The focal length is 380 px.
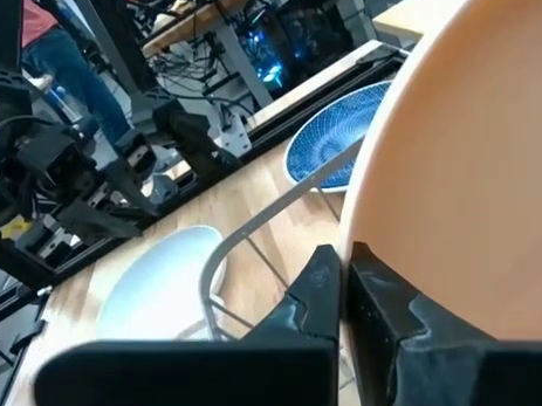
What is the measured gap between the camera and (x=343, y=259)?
92 millimetres

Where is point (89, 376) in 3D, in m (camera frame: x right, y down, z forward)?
(-0.016, 0.016, 0.036)

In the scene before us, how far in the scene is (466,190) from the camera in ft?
0.374

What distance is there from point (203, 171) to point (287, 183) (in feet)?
0.597

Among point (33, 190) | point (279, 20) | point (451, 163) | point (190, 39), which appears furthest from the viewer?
point (279, 20)

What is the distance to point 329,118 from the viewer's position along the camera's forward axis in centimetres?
57.2

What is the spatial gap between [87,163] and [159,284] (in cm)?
18.8

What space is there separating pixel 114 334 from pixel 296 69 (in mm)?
2496

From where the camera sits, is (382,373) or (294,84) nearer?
(382,373)

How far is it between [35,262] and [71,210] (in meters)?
0.344

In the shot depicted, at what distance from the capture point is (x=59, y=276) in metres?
0.710

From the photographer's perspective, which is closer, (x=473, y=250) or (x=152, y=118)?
(x=473, y=250)

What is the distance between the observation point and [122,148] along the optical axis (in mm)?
470

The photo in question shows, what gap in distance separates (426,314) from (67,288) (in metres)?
0.741

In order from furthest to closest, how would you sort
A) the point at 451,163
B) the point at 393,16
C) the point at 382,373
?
the point at 393,16 > the point at 451,163 > the point at 382,373

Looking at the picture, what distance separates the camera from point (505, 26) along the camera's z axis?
100mm

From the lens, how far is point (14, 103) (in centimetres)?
45.2

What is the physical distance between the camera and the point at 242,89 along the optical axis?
261.5 centimetres

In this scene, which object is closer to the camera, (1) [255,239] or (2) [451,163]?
(2) [451,163]

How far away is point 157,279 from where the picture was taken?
55.0cm

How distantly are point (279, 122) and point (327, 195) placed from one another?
0.857 ft

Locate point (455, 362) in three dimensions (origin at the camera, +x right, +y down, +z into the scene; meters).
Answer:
(0.021, 0.018, 0.040)

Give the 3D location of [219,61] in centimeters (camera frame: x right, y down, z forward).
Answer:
(-34.2, -95.7, 259.0)
